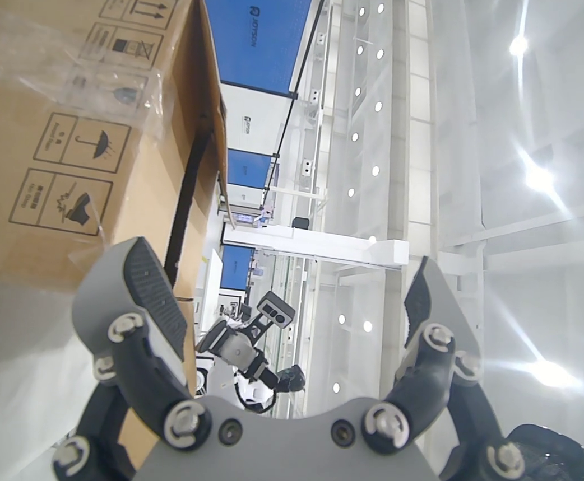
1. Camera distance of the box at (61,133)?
Maybe 150mm.
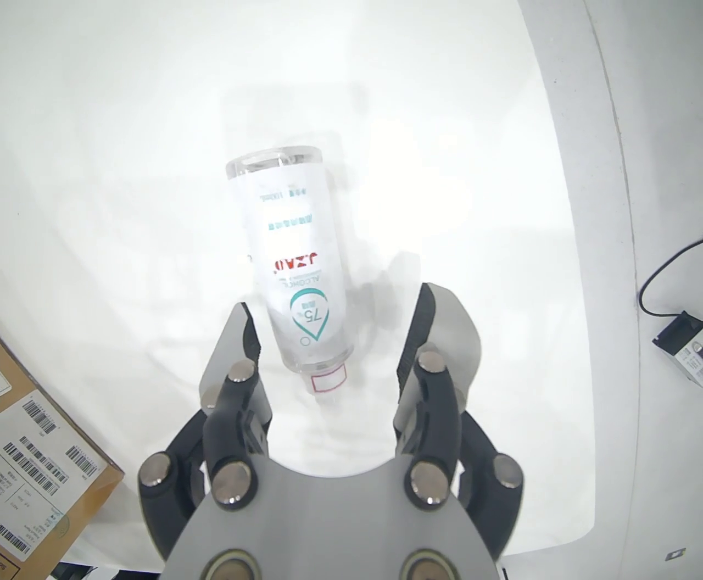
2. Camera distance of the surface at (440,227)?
Maybe 139mm.
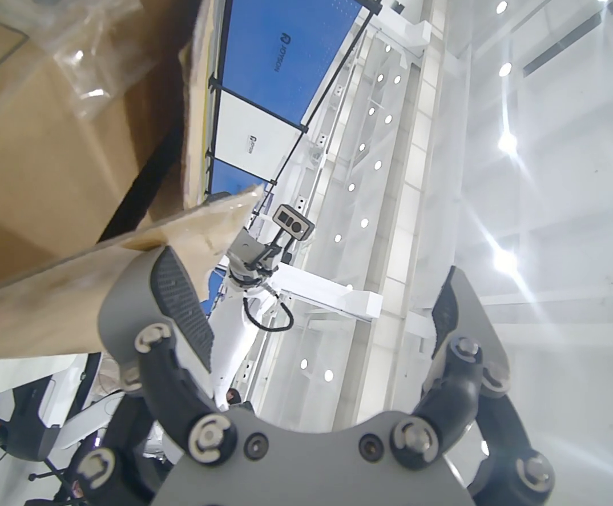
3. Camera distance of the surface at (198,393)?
Maybe 77mm.
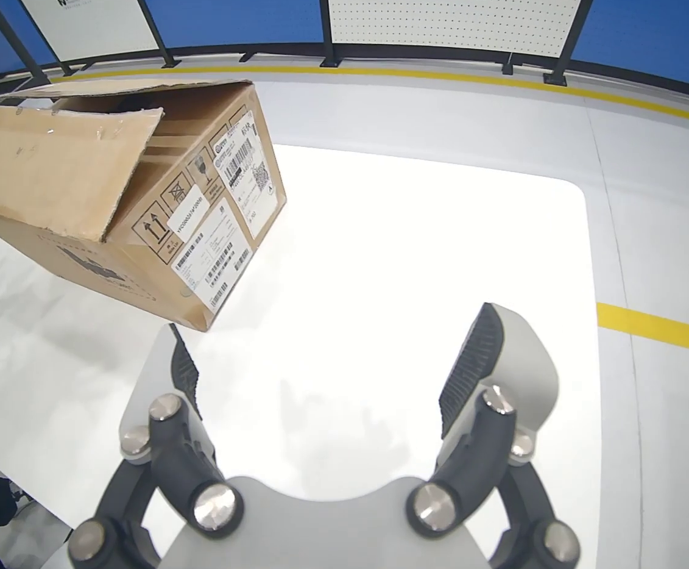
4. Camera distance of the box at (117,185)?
Maybe 223mm.
